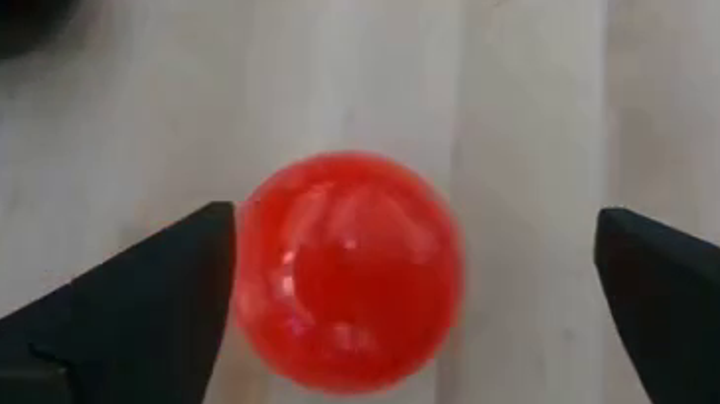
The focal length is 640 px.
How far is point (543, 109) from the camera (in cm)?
18.8
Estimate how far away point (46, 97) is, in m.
0.167
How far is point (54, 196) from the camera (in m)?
0.162
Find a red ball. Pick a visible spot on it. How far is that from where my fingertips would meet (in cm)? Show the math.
Where the fingertips would meet: at (419, 231), depth ~ 11.0 cm
Red ball: at (348, 290), depth ~ 12.5 cm
Ahead = object depth - fingertip depth = 12.5 - 11.0 = 1.5 cm
Right of the fingertips ~ -1.3 cm
Down from the fingertips ~ 1.4 cm
Distance = sqrt(ahead**2 + right**2 + down**2) = sqrt(1.5**2 + (-1.3)**2 + 1.4**2) = 2.4 cm
